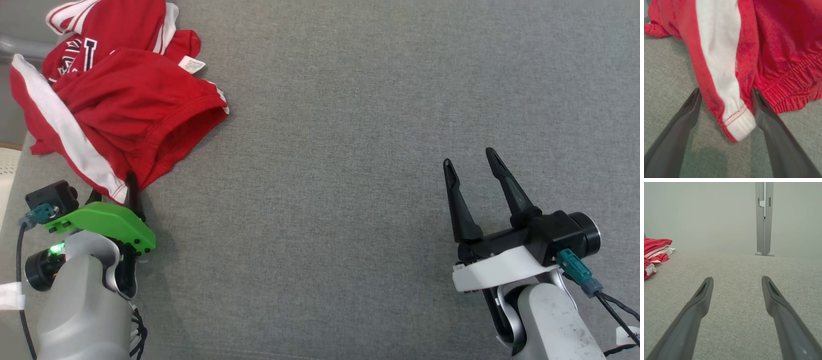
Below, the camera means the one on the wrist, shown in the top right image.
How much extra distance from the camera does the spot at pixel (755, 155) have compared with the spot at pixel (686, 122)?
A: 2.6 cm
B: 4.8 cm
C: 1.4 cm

A

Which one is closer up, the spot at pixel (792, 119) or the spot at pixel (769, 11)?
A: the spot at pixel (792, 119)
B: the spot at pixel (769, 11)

B

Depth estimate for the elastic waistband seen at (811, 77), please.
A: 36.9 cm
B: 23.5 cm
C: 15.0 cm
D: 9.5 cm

D

